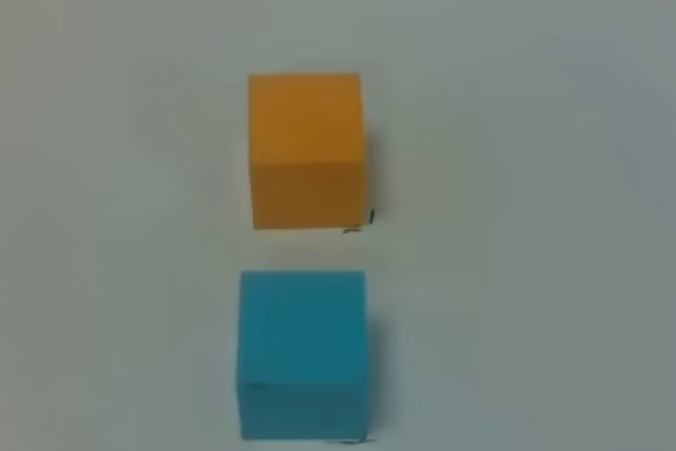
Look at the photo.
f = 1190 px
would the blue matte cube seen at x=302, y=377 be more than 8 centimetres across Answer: no
